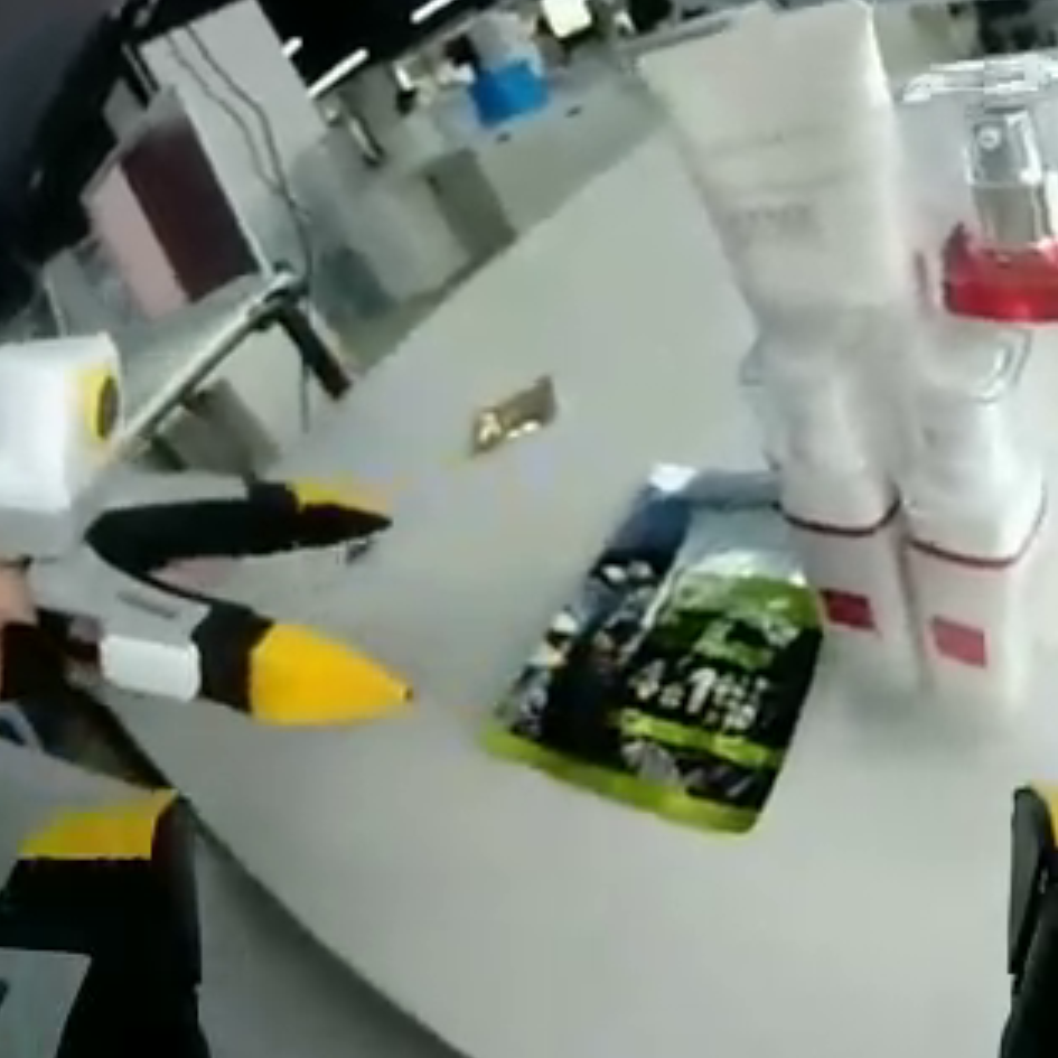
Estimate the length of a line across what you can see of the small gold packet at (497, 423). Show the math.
True span ≈ 6.7 cm
Edge pixels: (467, 439), (554, 395)
Span in pixels = sqrt((554 - 467)^2 + (439 - 395)^2) = 97 px
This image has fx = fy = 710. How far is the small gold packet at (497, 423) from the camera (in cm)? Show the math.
Distance = focal length * true span / span in pixels = 710 * 6.7 / 97 = 49.0 cm
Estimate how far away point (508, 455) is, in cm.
43.9
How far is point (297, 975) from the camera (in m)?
0.20
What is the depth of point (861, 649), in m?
0.19
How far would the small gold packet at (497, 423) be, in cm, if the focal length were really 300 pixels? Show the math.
Distance = focal length * true span / span in pixels = 300 * 6.7 / 97 = 20.7 cm
